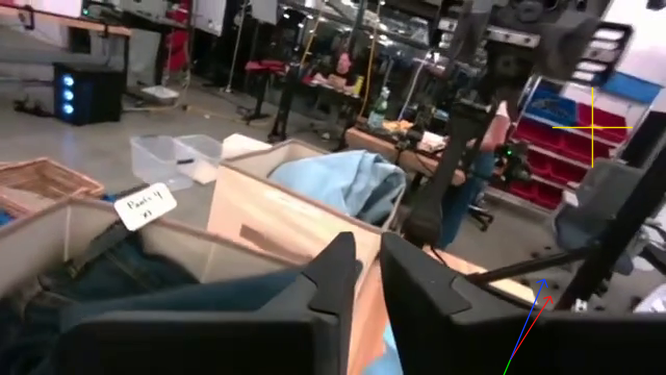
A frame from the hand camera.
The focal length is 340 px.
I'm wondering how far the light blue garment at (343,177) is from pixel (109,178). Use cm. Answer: Around 239.5cm
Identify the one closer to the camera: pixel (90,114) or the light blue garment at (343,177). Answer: The light blue garment at (343,177)
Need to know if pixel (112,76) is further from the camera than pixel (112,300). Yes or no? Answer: Yes
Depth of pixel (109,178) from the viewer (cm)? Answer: Around 238.8cm
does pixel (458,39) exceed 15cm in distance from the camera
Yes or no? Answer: Yes
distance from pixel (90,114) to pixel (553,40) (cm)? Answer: Around 365.9cm
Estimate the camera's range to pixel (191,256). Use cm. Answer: Around 34.7cm
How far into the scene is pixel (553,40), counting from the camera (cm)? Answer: Around 32.5cm
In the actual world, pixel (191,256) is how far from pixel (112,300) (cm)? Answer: Around 8.0cm
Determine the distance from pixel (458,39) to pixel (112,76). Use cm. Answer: Around 357.8cm
